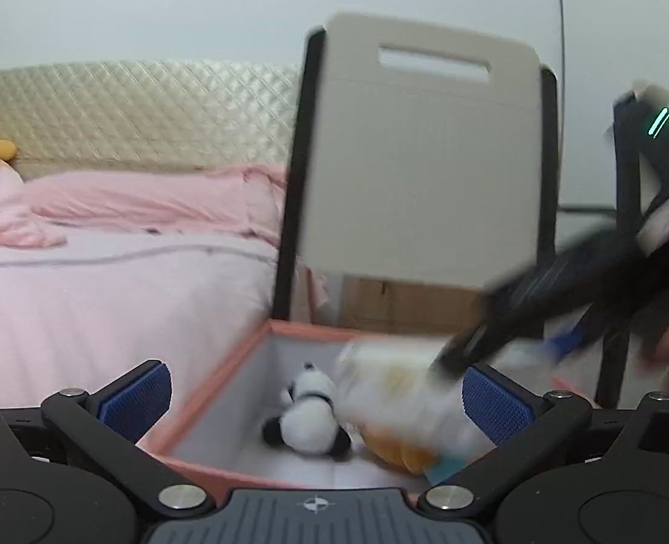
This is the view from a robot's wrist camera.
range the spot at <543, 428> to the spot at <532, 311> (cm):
12.5
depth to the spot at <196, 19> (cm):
128.4
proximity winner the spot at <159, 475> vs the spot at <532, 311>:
spot at <159, 475>
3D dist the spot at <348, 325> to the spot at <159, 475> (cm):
96.5
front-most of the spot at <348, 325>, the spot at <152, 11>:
spot at <348, 325>
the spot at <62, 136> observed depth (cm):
120.6
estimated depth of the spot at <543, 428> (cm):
8.1
